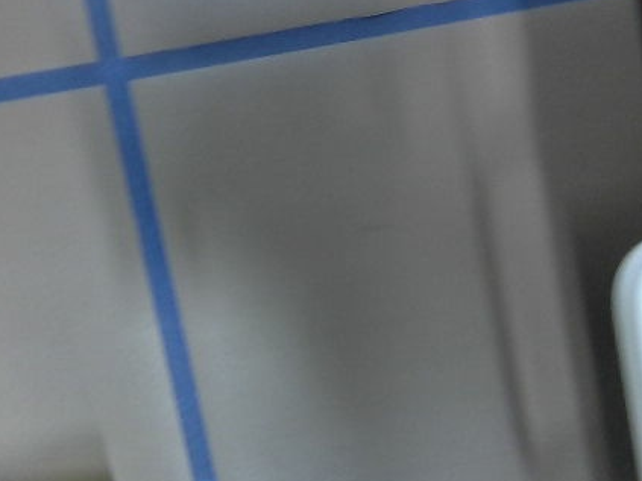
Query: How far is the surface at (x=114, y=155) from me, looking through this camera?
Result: 11.9 inches.
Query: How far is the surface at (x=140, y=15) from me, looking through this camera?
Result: 11.7 inches.
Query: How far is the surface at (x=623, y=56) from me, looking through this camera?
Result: 12.6 inches.
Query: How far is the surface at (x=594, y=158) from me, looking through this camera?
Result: 12.7 inches.
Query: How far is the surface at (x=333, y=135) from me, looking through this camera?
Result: 12.2 inches.
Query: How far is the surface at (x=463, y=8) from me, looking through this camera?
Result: 12.2 inches.
